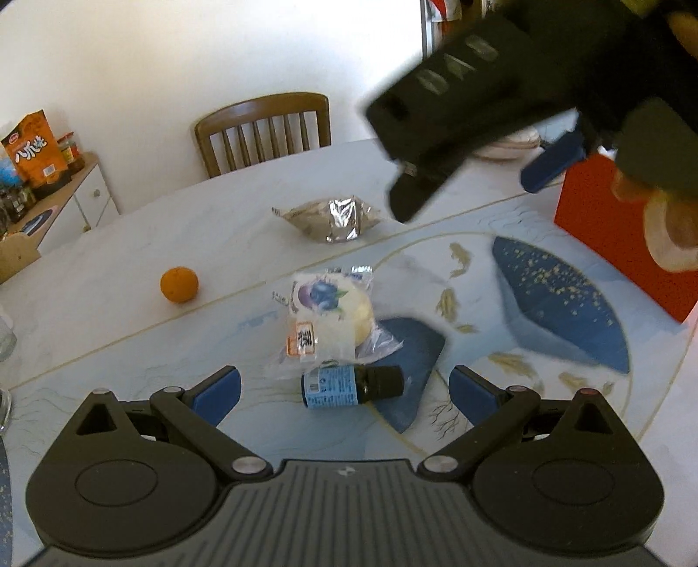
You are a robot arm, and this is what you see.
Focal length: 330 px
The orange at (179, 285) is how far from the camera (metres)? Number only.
0.267
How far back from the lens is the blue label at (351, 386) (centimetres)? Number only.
18.5
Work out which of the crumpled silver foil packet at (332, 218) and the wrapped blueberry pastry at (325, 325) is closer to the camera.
wrapped blueberry pastry
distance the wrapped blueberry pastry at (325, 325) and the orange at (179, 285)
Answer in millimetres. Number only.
158
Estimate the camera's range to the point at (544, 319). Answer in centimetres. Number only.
23.2
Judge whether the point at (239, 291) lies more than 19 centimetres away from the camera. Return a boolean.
true
